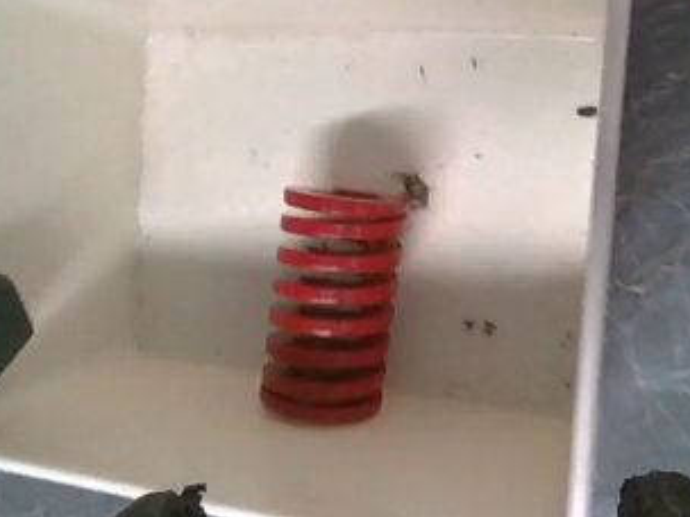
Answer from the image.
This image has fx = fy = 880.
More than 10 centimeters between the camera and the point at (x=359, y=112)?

Yes.

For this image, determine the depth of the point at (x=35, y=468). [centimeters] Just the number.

18.7

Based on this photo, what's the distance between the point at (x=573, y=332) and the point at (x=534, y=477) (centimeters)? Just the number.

4.3

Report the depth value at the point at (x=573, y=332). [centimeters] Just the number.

20.8

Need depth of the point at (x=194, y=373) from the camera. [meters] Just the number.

0.239

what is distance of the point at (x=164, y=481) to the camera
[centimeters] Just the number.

17.6

